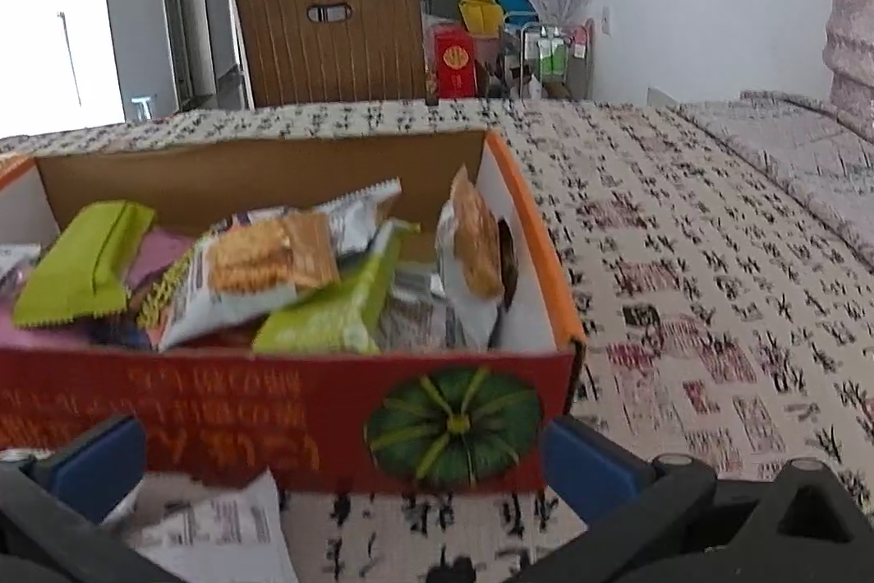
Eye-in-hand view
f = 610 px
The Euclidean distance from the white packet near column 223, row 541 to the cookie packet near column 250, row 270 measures 4.2 in.
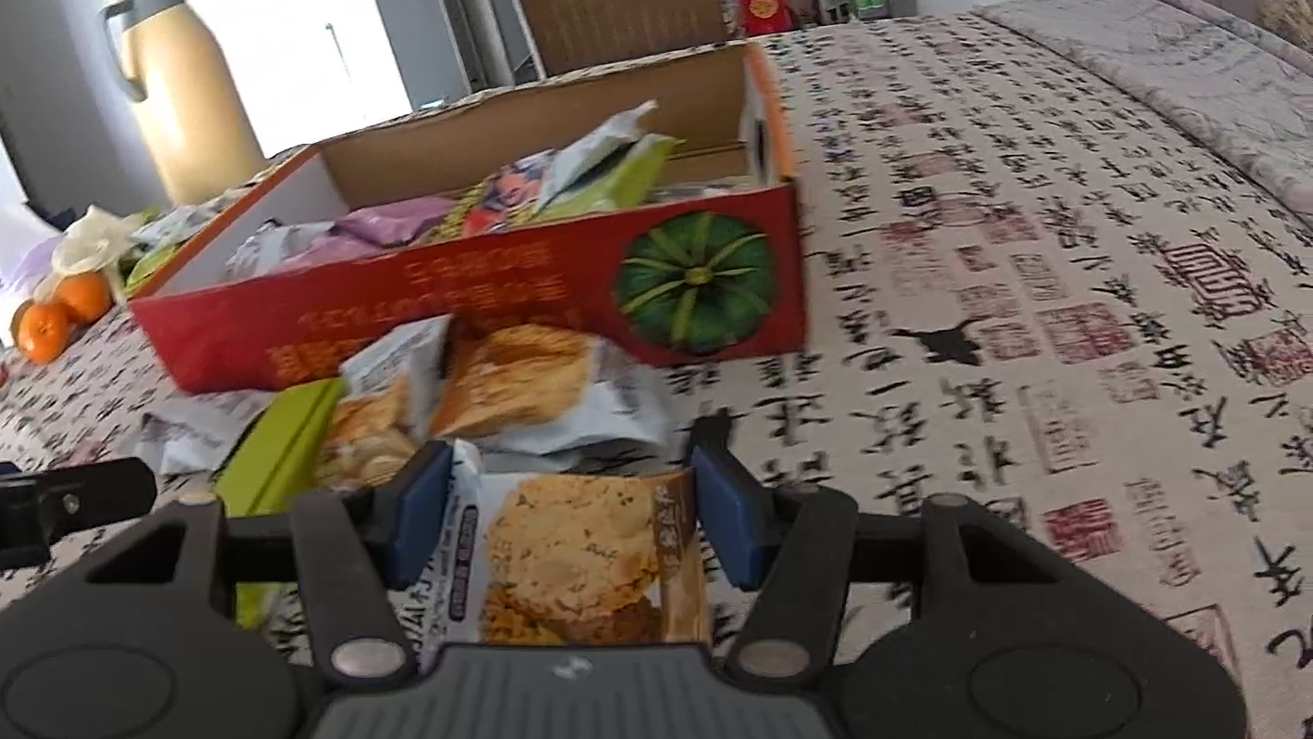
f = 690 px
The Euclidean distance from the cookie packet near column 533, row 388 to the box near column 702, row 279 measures 2.8 in.
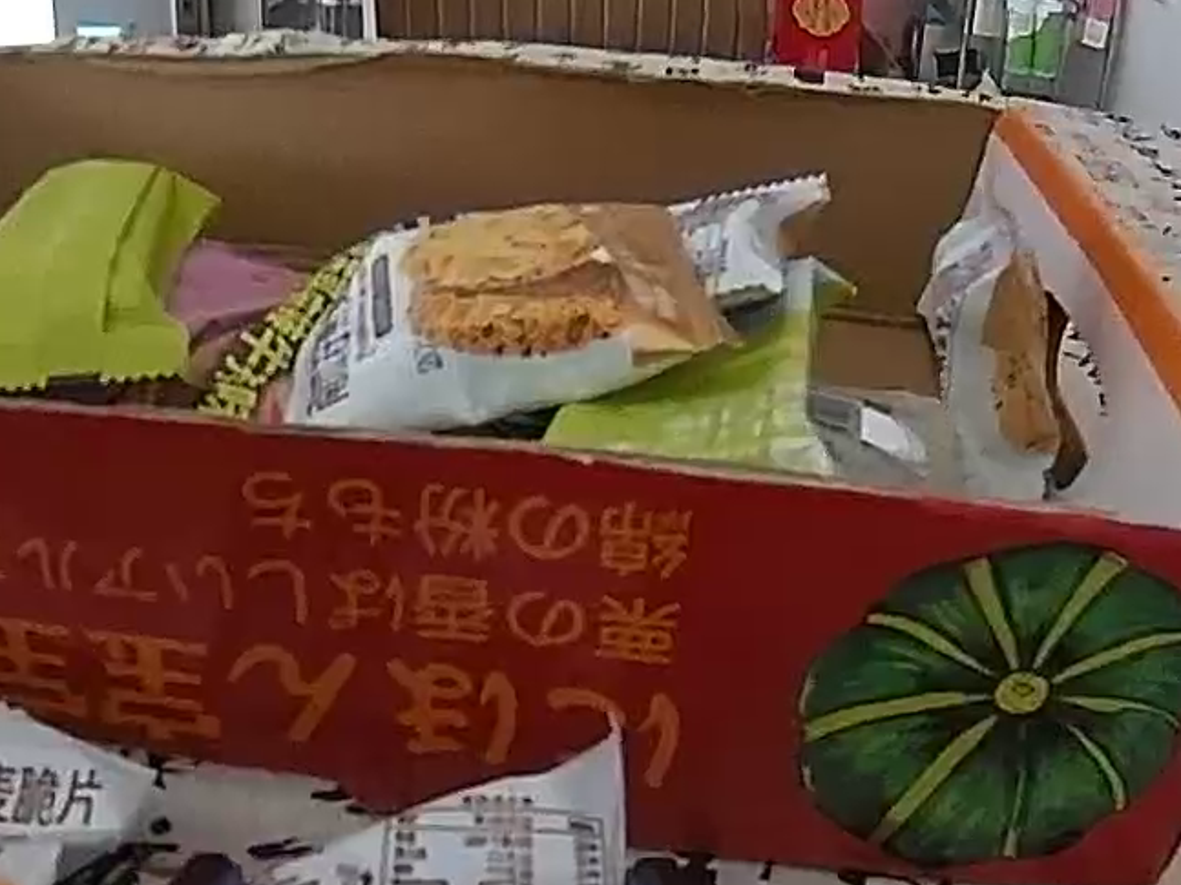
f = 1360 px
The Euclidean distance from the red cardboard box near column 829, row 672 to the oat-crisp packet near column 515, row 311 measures 3.3 in.
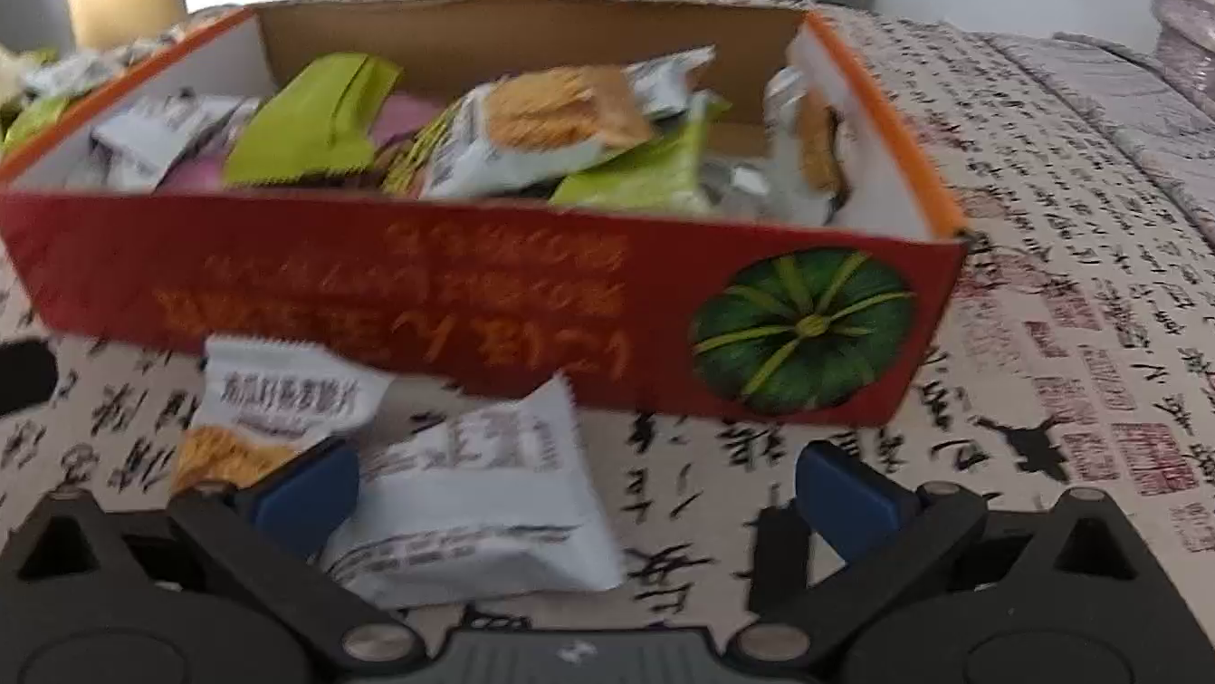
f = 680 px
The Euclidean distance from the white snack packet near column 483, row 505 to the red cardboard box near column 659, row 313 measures 2.5 in.
